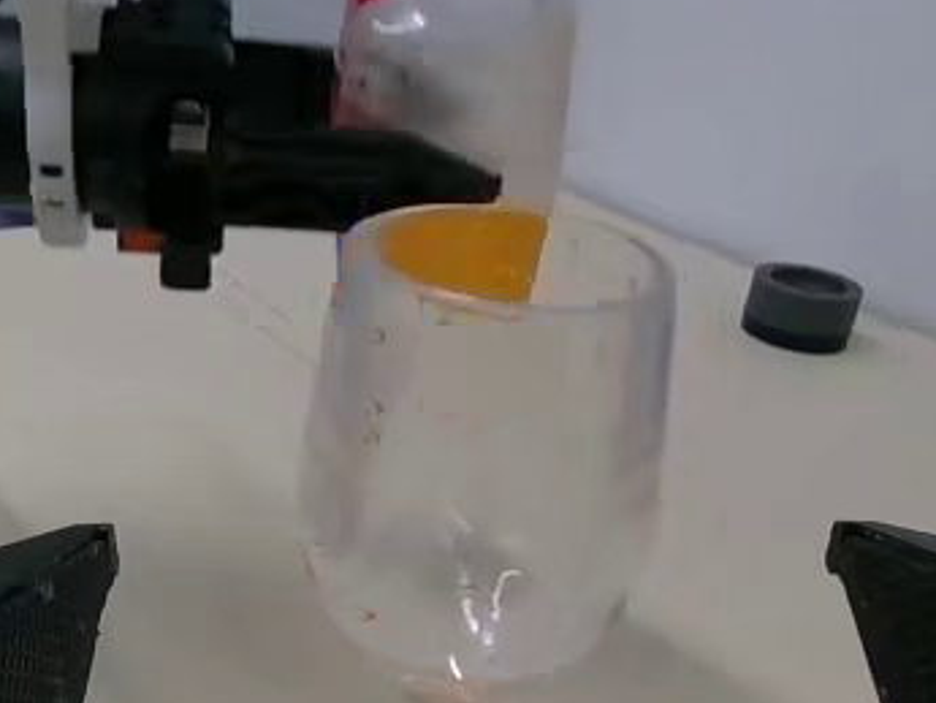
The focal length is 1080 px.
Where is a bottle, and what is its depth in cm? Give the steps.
Pixel: (454, 55)
Edge pixels: (349, 15), (573, 38)
Apparent size = sqrt((573 - 349)**2 + (38 - 15)**2) = 225 px
Actual size ~ 5.5 cm
Depth = focal length * actual size / apparent size = 1080 * 5.5 / 225 = 26.4 cm
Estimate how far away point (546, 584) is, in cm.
18.5
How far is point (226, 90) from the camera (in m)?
0.258
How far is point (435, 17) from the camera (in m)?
0.248
